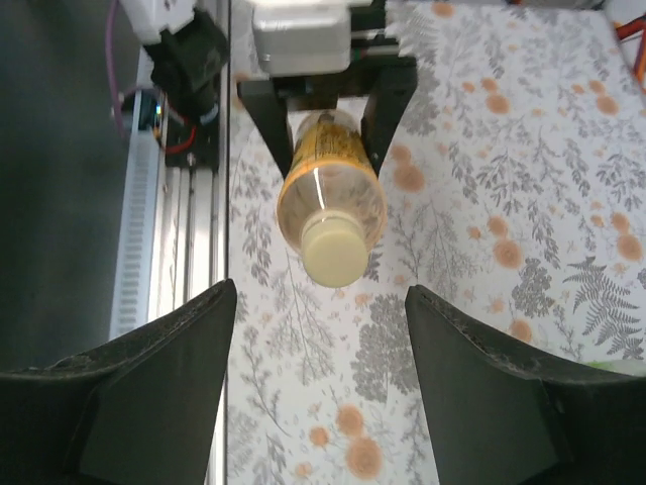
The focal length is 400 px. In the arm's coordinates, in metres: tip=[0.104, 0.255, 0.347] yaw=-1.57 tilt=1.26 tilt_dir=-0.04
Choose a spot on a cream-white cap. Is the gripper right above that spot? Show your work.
Cream-white cap: pixel (333, 245)
Going straight down, the gripper lands at: (284, 366)
Gap right in the picture ≈ 0.007 m
Gap up in the picture ≈ 0.025 m
Picture right, in the arm's axes = (cos(yaw), sin(yaw)) = (cos(-1.57), sin(-1.57)) = (0.001, -1.000)
Picture up, in the arm's axes = (-sin(yaw), cos(yaw)) = (1.000, 0.001)
Move = gap right × picture right + gap up × picture up = 0.007 × (0.001, -1.000) + 0.025 × (1.000, 0.001) = (0.025, -0.007) m
New position = tip + move = (0.104, 0.255) + (0.025, -0.007) = (0.129, 0.248) m
Distance to move = √(0.025² + (-0.007)²) = 0.026 m
Lined up (within 0.02 m)? 0.026 ≥ 0.02, so no
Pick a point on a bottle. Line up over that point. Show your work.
Bottle: pixel (333, 209)
Going straight down, the gripper lands at: (284, 366)
Gap right in the picture ≈ 0.009 m
Gap up in the picture ≈ 0.047 m
Picture right, in the arm's axes = (cos(yaw), sin(yaw)) = (cos(-1.57), sin(-1.57)) = (0.001, -1.000)
Picture up, in the arm's axes = (-sin(yaw), cos(yaw)) = (1.000, 0.001)
Move = gap right × picture right + gap up × picture up = 0.009 × (0.001, -1.000) + 0.047 × (1.000, 0.001) = (0.047, -0.009) m
New position = tip + move = (0.104, 0.255) + (0.047, -0.009) = (0.151, 0.246) m
Distance to move = √(0.047² + (-0.009)²) = 0.048 m
Lined up to begin with (within 0.02 m)? 0.048 ≥ 0.02, so no
